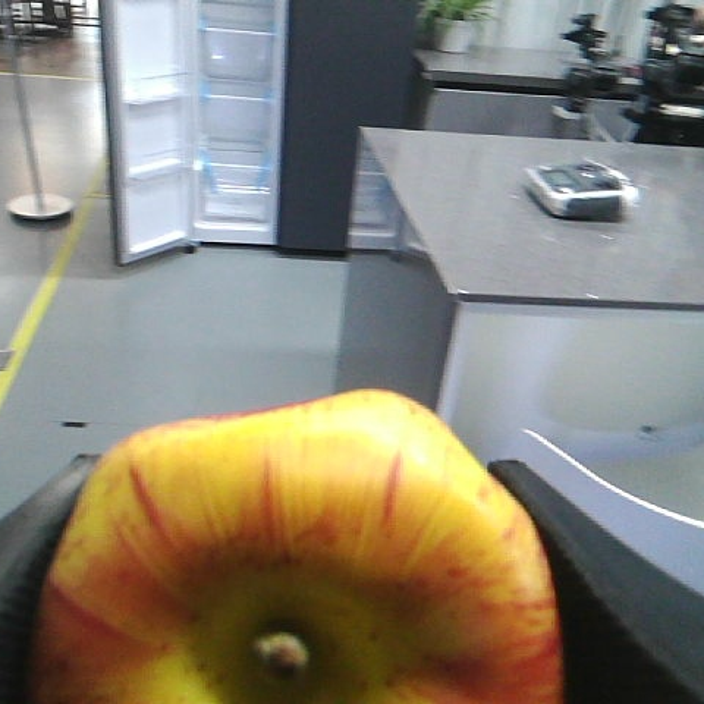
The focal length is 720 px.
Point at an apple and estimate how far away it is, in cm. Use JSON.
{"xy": [320, 550], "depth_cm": 8.6}
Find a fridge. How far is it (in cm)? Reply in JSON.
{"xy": [192, 66], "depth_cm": 275.9}
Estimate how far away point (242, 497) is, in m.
0.09
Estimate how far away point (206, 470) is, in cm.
8.7
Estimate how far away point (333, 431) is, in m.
0.09
